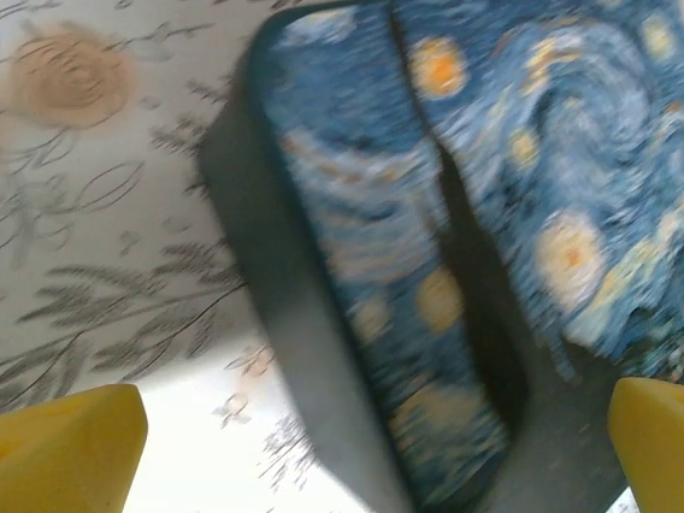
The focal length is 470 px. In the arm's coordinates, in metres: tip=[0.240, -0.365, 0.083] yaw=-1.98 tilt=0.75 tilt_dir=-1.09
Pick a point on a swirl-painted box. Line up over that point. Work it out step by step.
Swirl-painted box: pixel (582, 90)
Spot straight below the gripper: (376, 402)
Gap right in the image ≈ 0.054 m
Gap up in the image ≈ 0.070 m
Image right, in the arm's axes = (cos(yaw), sin(yaw)) = (cos(-1.98), sin(-1.98)) = (-0.398, -0.917)
Image up, in the arm's axes = (-sin(yaw), cos(yaw)) = (0.917, -0.398)
Move = gap right · image right + gap up · image up = 0.054 · (-0.398, -0.917) + 0.070 · (0.917, -0.398) = (0.043, -0.077) m
Target = tip + move = (0.240, -0.365) + (0.043, -0.077) = (0.283, -0.442) m
Length of the move = √(0.043² + (-0.077)²) = 0.088 m
Lined up to begin with (within 0.02 m)? 0.088 ≥ 0.02, so no
